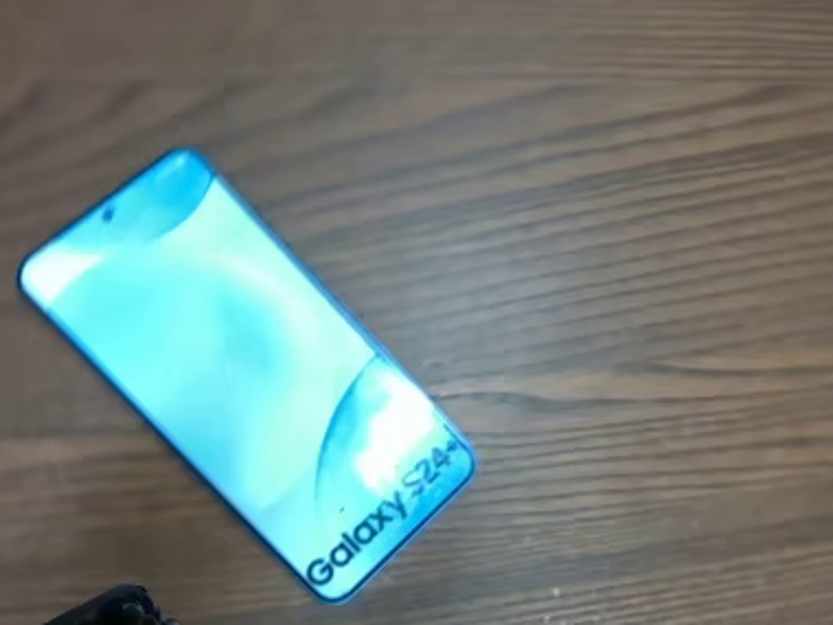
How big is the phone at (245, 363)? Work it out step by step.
Actual span ≈ 15.6 cm
Opposite edges: (96, 208), (411, 535)
Span in the image = √((411 − 96)² + (535 − 208)²) = 454 px
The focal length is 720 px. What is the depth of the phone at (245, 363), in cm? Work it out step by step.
Depth = focal length × actual span ÷ span in the image = 720 × 15.6 ÷ 454 = 24.7 cm
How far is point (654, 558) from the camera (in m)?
0.29
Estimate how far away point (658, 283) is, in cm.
29.8
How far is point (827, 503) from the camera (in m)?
0.31
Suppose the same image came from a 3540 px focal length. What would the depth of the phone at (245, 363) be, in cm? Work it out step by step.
Depth = focal length × actual span ÷ span in the image = 3540 × 15.6 ÷ 454 = 121.6 cm
